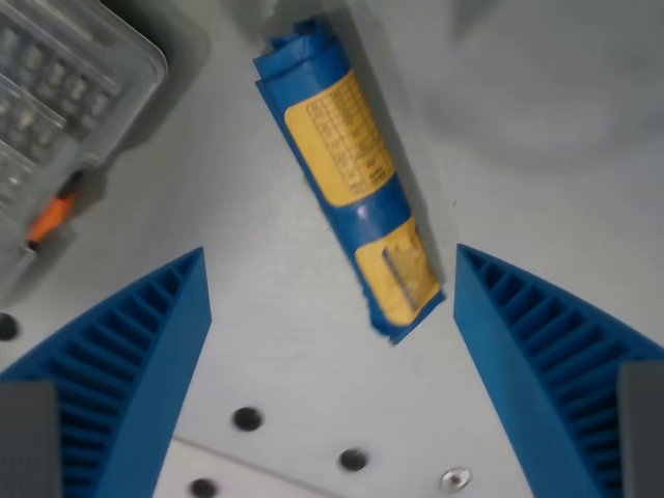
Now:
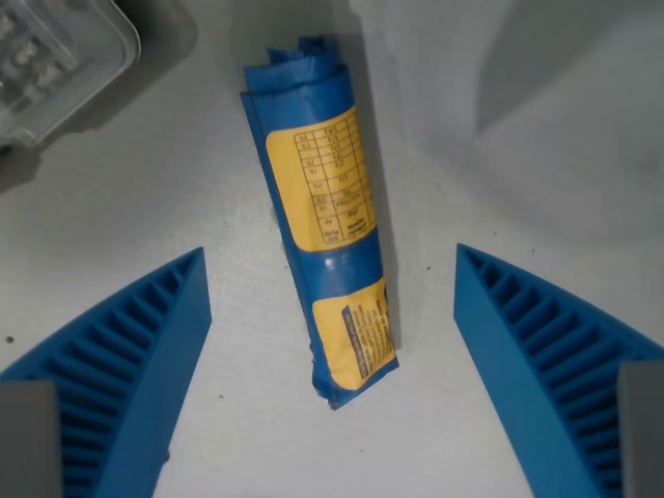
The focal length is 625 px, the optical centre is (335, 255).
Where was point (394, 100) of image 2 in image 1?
[388, 58]
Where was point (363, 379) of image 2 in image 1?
[415, 312]
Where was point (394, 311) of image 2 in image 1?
[431, 247]
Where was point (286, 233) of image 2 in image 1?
[319, 194]
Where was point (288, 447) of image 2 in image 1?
[367, 392]
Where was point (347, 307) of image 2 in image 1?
[385, 249]
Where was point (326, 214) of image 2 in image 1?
[348, 169]
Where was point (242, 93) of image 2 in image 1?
[257, 82]
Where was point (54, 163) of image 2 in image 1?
[118, 179]
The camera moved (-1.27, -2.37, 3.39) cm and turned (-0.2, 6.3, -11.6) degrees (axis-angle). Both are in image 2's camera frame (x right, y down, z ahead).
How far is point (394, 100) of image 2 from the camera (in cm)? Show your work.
Same point in image 1: (388, 58)
Lens distortion: small
Without the rotation = (388, 58) rotated by (0.2, -6.3, 11.6) degrees = (358, 65)
Parallax in x = 358 - 394 = -36 px
Pixels from centre = 358 - 335 = 23 px
Depth = (focal length * move right - pixels from centre * move ahead) / parallax = (625 * (-1.27) - 23 * 3.39) / (-36) = (-793.75 - 77.97) / (-36) = -871.72 / (-36) = 24.2 cm
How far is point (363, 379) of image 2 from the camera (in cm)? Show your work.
Same point in image 1: (415, 312)
Lens distortion: small
Without the rotation = (415, 312) rotated by (0.2, -6.3, 11.6) degrees = (334, 317)
Parallax in y = 317 - 379 = -62 px
Pixels from centre = 317 - 255 = 62 px
Depth = (focal length * move down - pixels from centre * move ahead) / parallax = (625 * (-2.37) - 62 * 3.39) / (-62) = (-1481.25 - 210.18) / (-62) = -1691.43 / (-62) = 27.3 cm
